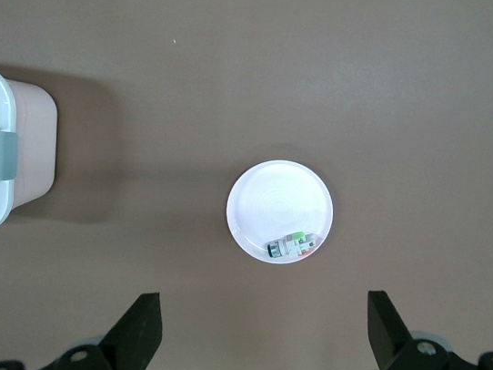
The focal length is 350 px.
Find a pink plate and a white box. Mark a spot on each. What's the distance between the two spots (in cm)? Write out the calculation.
Pink plate: at (277, 193), depth ≈ 62.0 cm
White box: at (22, 147), depth ≈ 50.4 cm
Gap in the image plane ≈ 37.4 cm
Depth gap = 62.0 − 50.4 = 11.6 cm
Straight-line distance = √(gap in the image plane² + depth gap²) = √(37.4² + 11.6²) = 39.2 cm
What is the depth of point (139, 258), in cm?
64.5
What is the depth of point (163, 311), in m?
0.660
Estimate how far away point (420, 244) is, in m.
0.637
